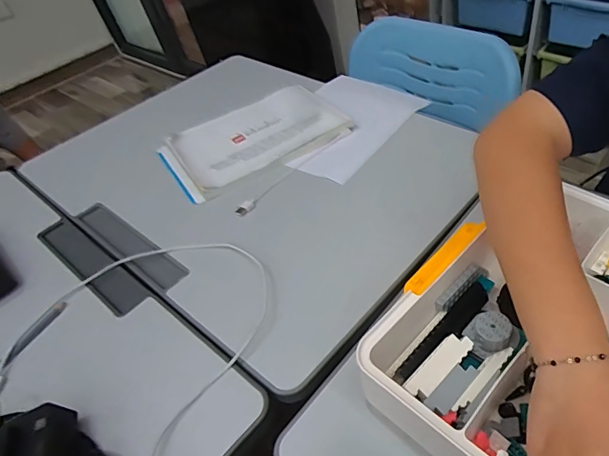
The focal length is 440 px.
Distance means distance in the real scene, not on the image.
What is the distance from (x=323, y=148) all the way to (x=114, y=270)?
1.110ft

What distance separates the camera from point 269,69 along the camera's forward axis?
110.1 centimetres

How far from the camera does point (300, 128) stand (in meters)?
0.722

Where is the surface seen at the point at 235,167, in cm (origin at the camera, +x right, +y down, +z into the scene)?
(-9.8, -9.1, 69.6)

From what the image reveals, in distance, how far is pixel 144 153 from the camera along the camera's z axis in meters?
1.014

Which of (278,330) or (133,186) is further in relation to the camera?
(133,186)

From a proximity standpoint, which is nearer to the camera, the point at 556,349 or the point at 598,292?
the point at 556,349

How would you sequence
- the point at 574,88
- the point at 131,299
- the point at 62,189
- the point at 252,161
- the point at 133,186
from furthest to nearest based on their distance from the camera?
the point at 133,186 > the point at 62,189 > the point at 252,161 > the point at 131,299 > the point at 574,88

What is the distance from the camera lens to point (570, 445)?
0.246 meters

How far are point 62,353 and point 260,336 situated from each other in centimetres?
21.7

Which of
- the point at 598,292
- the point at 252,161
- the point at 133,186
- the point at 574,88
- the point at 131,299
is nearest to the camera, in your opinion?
the point at 598,292

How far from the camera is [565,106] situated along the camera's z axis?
0.412 meters

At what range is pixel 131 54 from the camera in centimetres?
262.0

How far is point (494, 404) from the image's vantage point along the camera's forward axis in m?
0.354

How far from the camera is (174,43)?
7.369 ft

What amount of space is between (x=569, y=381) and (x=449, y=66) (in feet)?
2.389

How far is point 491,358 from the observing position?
13.75 inches

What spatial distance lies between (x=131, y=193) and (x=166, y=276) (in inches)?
20.58

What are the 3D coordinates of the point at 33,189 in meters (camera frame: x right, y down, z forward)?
(-0.455, -0.063, 0.851)

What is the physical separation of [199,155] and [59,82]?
1999mm

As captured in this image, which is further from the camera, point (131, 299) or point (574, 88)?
point (131, 299)

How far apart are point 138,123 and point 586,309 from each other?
90.8cm

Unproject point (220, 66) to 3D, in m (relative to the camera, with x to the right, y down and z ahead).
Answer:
(-0.173, -0.355, 1.024)
